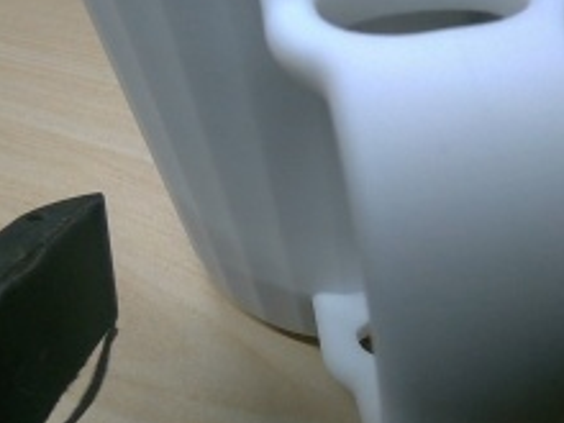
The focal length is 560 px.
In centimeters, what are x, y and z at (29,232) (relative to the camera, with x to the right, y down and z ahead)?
(-3.2, 0.2, 7.5)

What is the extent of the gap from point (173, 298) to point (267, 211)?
5.8 cm

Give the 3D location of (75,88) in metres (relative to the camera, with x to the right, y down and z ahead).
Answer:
(-0.073, -0.044, 0.204)

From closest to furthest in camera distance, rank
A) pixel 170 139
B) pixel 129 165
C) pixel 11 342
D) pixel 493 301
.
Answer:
pixel 493 301 → pixel 11 342 → pixel 170 139 → pixel 129 165

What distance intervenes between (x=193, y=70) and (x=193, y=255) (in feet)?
0.265

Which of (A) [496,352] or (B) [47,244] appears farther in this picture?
(B) [47,244]

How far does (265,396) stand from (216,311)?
0.080ft

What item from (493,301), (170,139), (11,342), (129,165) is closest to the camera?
(493,301)

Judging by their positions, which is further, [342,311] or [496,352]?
[342,311]

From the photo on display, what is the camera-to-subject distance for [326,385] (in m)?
0.119

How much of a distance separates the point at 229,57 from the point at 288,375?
7.7 centimetres

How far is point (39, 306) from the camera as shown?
7.0 cm

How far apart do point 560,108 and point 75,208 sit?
6.6cm

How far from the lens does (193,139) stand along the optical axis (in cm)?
8.5

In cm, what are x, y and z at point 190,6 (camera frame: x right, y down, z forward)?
(-1.0, -2.4, 6.4)

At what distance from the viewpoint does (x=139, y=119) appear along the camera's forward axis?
0.313 ft

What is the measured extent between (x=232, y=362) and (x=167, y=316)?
0.021m

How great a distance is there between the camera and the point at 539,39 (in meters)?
0.039

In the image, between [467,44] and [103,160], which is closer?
[467,44]

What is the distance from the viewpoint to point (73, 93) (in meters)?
0.202

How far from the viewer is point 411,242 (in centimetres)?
3.7

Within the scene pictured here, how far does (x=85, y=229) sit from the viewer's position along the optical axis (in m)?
0.080

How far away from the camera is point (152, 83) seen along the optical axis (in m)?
0.080
